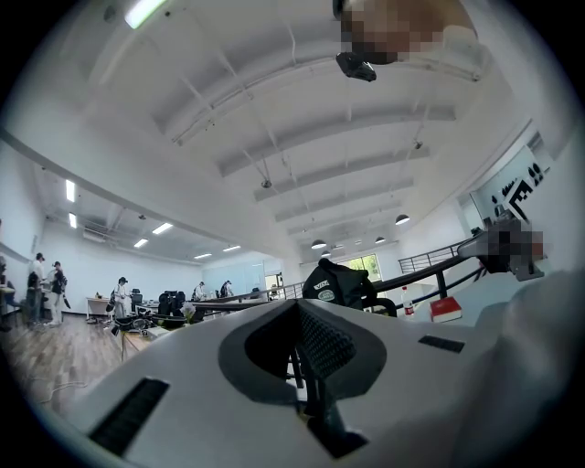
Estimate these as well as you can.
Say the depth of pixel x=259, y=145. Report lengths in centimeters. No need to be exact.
~243 cm.
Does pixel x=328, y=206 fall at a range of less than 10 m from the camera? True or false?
True.
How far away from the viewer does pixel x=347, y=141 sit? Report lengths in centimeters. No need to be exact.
~263 cm.
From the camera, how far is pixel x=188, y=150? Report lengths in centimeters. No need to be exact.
~193 cm.
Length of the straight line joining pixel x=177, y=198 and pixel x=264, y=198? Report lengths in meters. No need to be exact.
~2.52 m.
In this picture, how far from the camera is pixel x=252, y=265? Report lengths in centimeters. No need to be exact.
~579 cm.
